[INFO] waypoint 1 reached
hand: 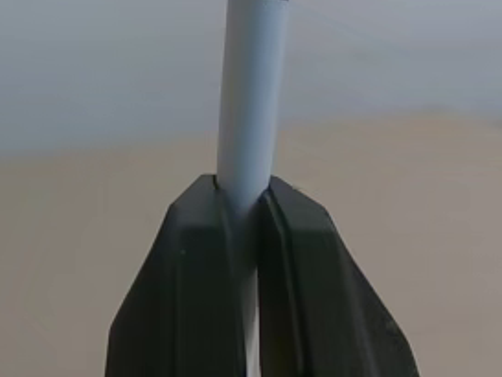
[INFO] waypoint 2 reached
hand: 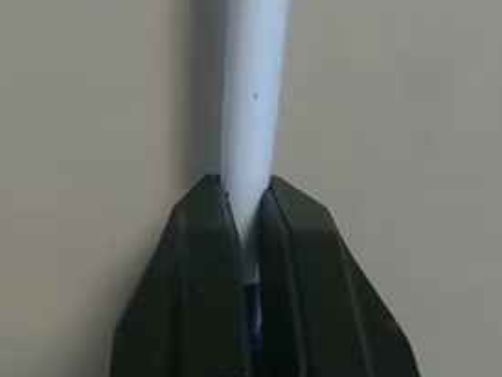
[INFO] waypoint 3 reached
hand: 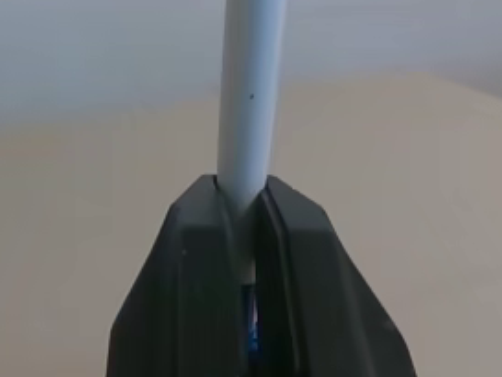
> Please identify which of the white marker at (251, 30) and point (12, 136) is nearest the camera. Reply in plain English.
From the camera's viewpoint, the closer of the white marker at (251, 30) and point (12, 136) is the white marker at (251, 30).
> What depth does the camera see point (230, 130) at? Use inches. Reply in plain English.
Along the camera's viewing axis, point (230, 130) is 4.8 inches out.
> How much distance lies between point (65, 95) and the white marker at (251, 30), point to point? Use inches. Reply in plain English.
The distance of point (65, 95) from the white marker at (251, 30) is about 36.8 inches.
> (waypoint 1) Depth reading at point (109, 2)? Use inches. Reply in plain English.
The distance from the camera to point (109, 2) is 38.1 inches.
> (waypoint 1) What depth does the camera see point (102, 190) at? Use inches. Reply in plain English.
The z-distance from the camera to point (102, 190) is 30.7 inches.
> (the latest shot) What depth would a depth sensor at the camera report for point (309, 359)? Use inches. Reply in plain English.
Measured from the camera, point (309, 359) is 3.4 inches away.
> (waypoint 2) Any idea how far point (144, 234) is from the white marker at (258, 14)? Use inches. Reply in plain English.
The white marker at (258, 14) lies at a distance from point (144, 234) of about 2.0 inches.
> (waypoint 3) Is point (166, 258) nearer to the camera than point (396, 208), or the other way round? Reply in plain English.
Of point (396, 208) and point (166, 258), the lower depth value goes to point (166, 258).
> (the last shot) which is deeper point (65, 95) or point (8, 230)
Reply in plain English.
Of point (65, 95) and point (8, 230), the camera is farther from point (65, 95).
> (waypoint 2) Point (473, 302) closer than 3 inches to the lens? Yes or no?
no
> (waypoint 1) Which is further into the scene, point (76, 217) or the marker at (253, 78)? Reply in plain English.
Between point (76, 217) and the marker at (253, 78), the greater distance from the camera belongs to point (76, 217).
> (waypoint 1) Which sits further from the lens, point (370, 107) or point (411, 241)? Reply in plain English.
Of point (411, 241) and point (370, 107), the one farther from the camera is point (370, 107).
